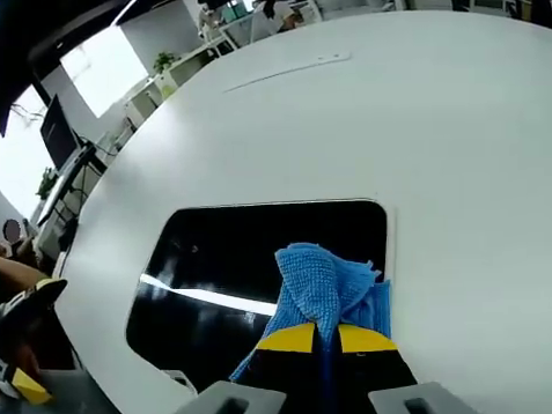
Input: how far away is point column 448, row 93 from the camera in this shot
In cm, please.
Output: 21.2 centimetres
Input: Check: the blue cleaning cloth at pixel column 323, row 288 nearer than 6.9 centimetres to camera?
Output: No
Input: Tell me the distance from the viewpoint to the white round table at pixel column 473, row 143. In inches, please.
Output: 6.2 inches
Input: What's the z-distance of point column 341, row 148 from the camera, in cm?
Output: 21.9 centimetres
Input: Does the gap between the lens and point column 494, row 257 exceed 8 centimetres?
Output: Yes
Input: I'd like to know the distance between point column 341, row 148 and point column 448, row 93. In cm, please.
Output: 16.1 centimetres
